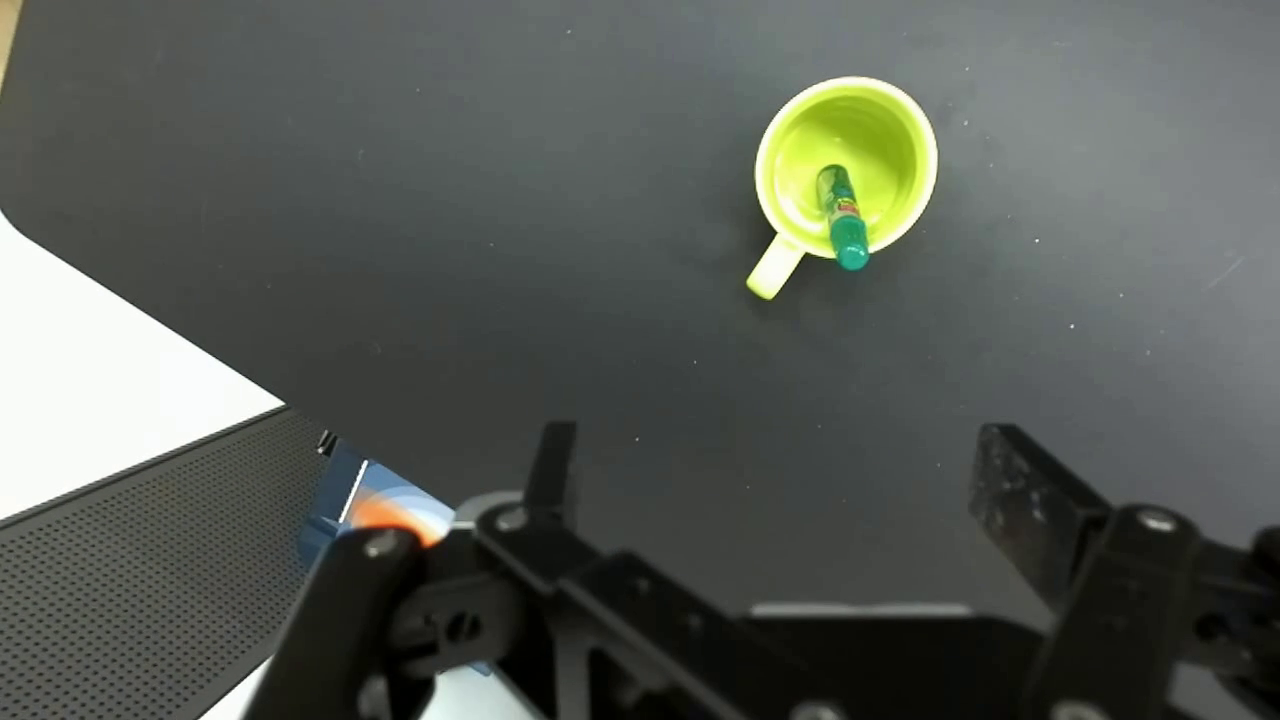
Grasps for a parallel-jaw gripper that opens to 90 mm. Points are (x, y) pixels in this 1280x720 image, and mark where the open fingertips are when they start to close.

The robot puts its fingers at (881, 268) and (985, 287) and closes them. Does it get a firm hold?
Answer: No

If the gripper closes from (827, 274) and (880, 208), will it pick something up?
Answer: Yes

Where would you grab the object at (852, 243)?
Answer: [[807, 235], [883, 214]]

